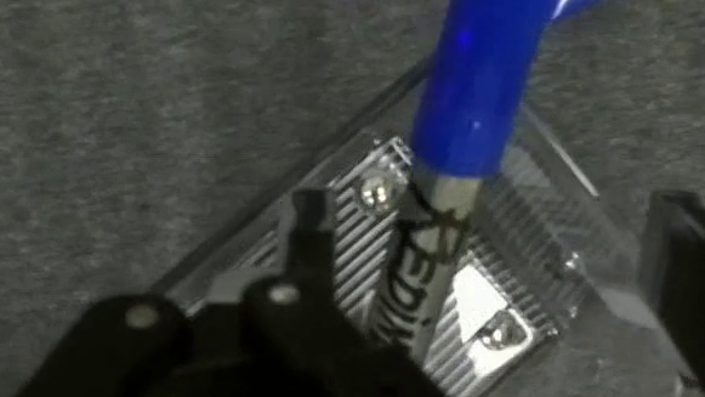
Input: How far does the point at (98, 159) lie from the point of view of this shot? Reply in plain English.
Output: Looking through the camera, the point at (98, 159) is about 0.235 metres away.
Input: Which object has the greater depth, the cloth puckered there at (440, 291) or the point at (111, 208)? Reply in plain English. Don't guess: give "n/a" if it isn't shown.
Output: n/a
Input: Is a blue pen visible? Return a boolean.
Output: True
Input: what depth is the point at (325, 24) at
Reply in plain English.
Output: Seen from the camera, the point at (325, 24) lies at a depth of 0.238 metres.
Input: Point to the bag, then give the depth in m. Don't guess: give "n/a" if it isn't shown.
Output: n/a
